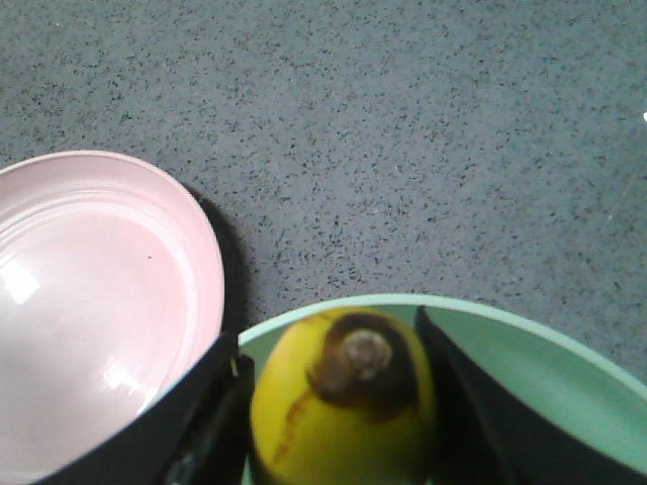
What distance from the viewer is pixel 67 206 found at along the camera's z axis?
301mm

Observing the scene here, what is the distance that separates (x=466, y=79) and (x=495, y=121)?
0.121ft

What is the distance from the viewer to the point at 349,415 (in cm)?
7.7

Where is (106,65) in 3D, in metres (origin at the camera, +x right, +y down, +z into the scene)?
(-0.152, -0.118, 0.358)

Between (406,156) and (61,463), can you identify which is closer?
(61,463)

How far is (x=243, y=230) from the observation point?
286mm

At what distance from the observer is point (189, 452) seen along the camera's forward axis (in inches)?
2.71

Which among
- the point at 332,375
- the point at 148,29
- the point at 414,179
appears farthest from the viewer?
the point at 148,29

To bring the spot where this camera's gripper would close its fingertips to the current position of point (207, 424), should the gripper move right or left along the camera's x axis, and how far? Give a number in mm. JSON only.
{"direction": "left", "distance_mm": 20}

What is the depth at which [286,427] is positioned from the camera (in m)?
0.079

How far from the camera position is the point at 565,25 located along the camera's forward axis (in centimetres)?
32.7

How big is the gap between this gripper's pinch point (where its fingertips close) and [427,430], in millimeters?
36

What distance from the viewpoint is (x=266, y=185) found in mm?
299

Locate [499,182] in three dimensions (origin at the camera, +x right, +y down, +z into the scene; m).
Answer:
(0.101, -0.027, 0.282)

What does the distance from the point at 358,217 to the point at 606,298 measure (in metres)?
0.131

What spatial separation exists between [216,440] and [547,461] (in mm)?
45

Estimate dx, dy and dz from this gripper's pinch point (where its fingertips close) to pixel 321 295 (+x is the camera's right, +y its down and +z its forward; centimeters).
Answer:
(-0.2, 0.2, 14.8)

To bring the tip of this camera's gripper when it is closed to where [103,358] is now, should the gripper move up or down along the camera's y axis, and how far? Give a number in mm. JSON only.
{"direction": "down", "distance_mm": 34}

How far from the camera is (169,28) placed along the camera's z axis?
367 millimetres

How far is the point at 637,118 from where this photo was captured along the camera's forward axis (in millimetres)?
290

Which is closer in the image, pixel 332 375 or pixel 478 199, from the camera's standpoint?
pixel 332 375

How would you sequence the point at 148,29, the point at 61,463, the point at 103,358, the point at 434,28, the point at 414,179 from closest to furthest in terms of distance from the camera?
the point at 61,463 < the point at 103,358 < the point at 414,179 < the point at 434,28 < the point at 148,29

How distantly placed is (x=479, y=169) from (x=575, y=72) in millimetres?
93

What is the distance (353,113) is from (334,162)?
38 mm

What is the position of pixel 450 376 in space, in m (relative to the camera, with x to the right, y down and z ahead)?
(0.023, 0.026, 0.088)

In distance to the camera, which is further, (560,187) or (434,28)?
(434,28)
